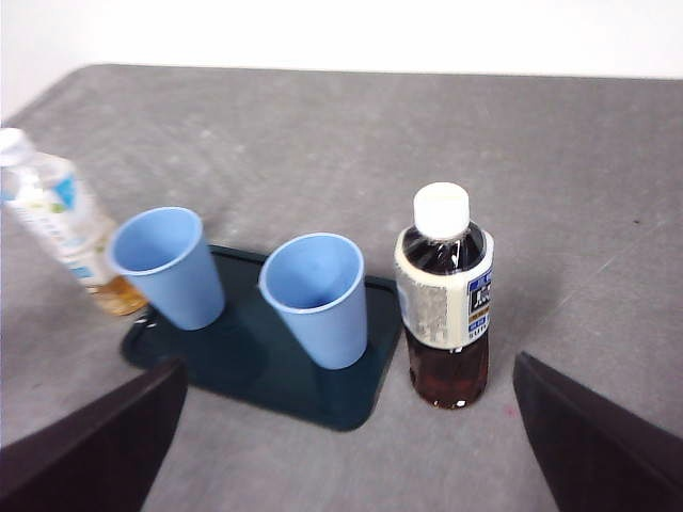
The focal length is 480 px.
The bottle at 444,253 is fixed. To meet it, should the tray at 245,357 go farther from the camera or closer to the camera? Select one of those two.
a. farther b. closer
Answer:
b
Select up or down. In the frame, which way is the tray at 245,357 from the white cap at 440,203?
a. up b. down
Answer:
b
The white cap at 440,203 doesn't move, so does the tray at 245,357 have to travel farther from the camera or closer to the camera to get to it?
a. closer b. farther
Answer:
a
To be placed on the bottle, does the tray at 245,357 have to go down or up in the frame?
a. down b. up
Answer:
b
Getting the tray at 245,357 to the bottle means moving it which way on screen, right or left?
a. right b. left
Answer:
a
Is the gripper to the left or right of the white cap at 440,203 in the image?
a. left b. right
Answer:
a
